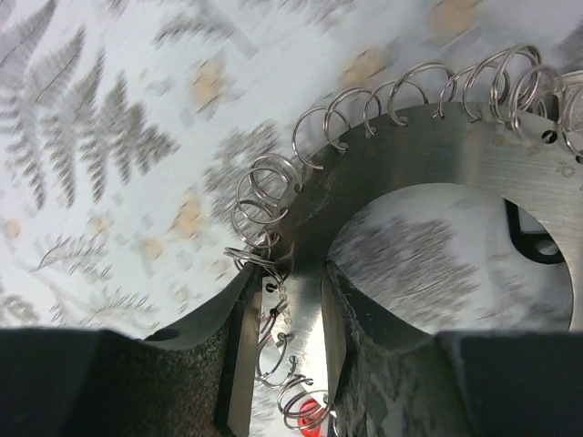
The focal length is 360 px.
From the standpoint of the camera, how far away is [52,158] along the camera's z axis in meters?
0.172

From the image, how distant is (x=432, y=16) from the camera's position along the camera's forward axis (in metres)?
0.118

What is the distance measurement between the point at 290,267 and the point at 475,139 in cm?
8.3

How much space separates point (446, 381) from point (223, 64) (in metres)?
0.138

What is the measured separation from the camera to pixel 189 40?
14.0cm

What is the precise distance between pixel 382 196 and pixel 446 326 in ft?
0.198

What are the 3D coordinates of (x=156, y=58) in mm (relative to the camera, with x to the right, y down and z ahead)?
(-57, -67, 145)

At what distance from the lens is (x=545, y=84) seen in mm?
112

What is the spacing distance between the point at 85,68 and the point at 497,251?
7.34 inches

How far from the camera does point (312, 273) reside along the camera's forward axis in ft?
0.482

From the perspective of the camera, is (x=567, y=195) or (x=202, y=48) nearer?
(x=567, y=195)

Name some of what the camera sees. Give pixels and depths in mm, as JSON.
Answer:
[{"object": "red tag", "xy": [310, 414], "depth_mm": 170}]

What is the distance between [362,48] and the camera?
0.412 feet

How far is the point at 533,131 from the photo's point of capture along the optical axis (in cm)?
11.2

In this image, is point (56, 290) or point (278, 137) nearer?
point (278, 137)

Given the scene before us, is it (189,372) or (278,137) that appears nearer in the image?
(189,372)

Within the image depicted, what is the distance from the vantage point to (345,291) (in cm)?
10.6

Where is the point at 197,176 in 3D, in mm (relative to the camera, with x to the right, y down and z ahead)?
(-42, -20, 155)
